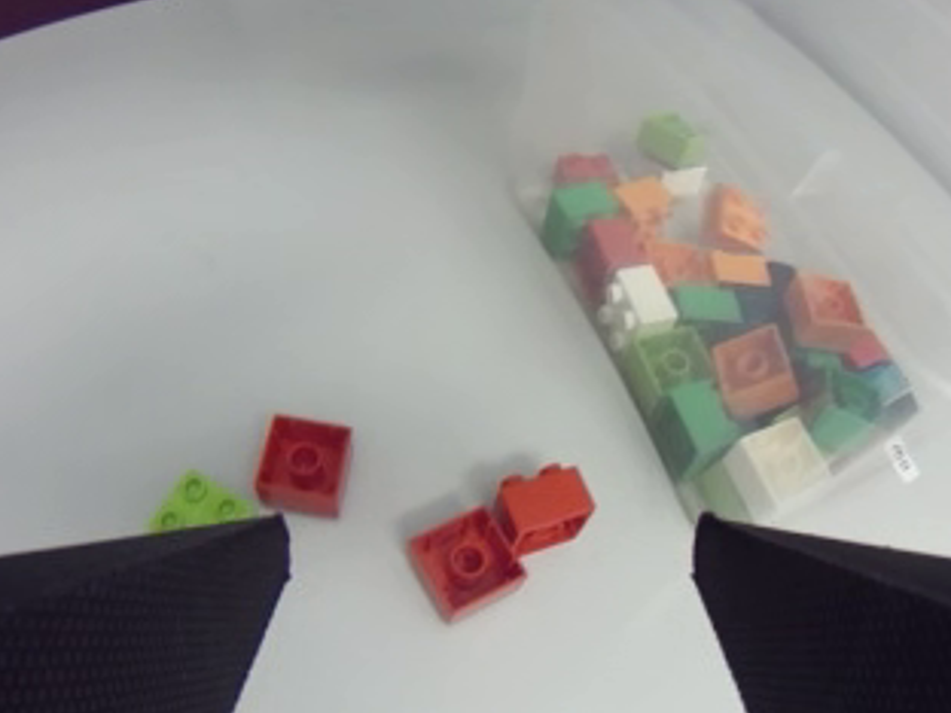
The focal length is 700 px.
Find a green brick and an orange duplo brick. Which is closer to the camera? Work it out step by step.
Green brick: at (583, 202), depth: about 30.9 cm
Orange duplo brick: at (754, 364), depth: about 21.8 cm
Depths: 21.8 < 30.9
Closer: orange duplo brick
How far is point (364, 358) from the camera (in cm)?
31.0
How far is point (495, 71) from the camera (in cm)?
46.9
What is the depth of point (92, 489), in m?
0.250
